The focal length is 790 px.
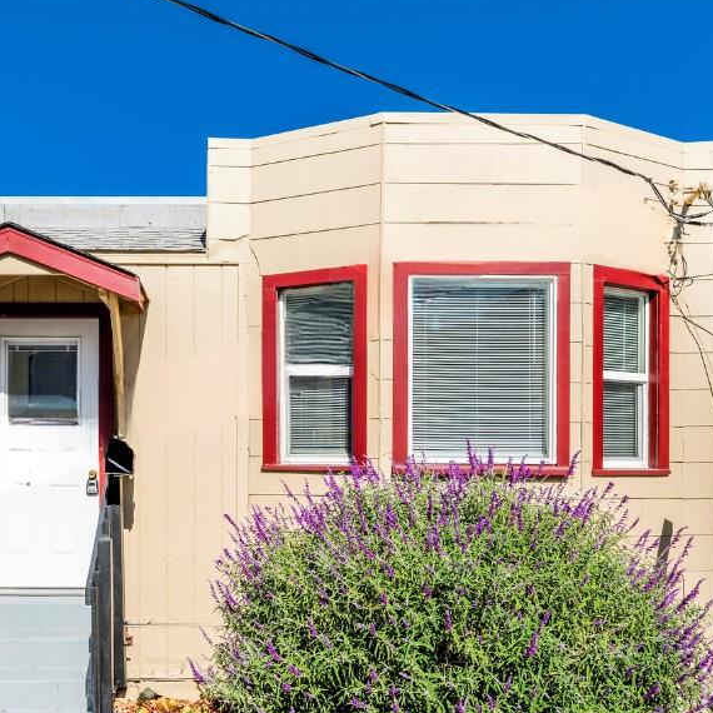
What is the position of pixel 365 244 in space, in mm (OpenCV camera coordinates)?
(38, -850, 6499)

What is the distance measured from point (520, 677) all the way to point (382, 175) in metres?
4.03

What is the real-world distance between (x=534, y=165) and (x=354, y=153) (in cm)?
140

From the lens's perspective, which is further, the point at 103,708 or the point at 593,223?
the point at 593,223

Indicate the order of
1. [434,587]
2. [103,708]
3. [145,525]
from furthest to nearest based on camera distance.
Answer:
[145,525]
[103,708]
[434,587]

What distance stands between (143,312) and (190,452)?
48.5 inches

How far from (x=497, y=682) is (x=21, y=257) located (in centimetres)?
446

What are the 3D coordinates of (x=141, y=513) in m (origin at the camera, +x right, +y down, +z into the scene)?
(-1.79, 1.30, 6.30)

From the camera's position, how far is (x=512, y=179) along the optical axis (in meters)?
6.68

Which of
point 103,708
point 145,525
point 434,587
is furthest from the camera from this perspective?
point 145,525

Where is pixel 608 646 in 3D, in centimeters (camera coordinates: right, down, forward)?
(129, 151, 415)

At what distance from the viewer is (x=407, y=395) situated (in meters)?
6.33

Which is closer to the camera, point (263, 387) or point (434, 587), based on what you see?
point (434, 587)

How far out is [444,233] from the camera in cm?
655

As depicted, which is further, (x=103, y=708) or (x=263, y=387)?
(x=263, y=387)

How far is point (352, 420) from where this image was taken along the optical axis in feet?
20.9

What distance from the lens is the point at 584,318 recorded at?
21.6ft

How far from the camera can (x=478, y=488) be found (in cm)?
475

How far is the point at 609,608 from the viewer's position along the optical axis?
14.1 ft

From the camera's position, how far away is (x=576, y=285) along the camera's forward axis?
259 inches

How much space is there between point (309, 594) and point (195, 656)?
2.45 m

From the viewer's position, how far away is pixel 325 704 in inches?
157

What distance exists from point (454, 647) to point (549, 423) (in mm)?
2799
